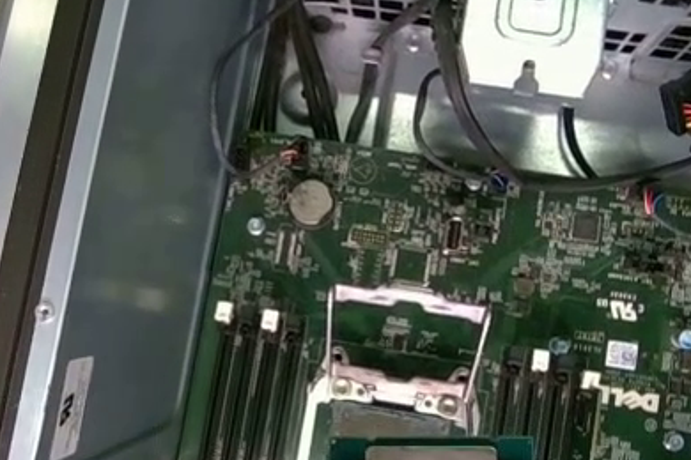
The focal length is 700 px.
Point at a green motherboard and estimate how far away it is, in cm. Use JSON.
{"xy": [605, 345], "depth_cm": 30.5}
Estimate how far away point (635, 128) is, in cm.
32.8
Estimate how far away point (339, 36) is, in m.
0.35
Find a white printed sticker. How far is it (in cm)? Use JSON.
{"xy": [77, 377], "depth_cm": 20.6}
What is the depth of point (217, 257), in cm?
32.1
